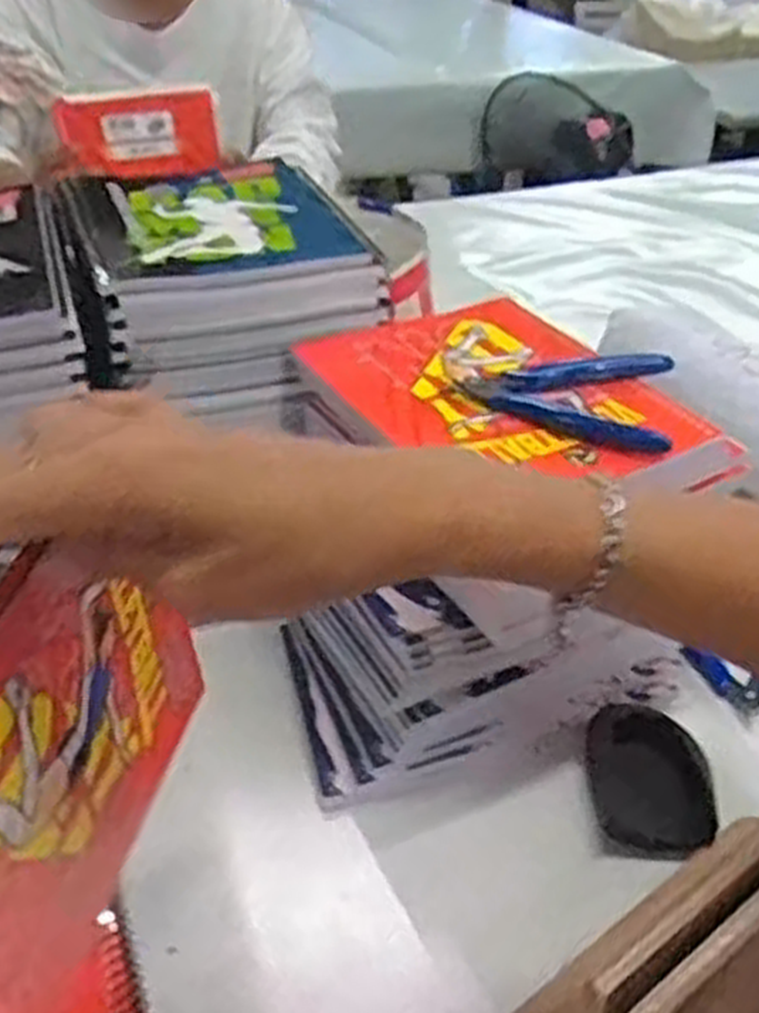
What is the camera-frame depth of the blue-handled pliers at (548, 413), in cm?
54.5
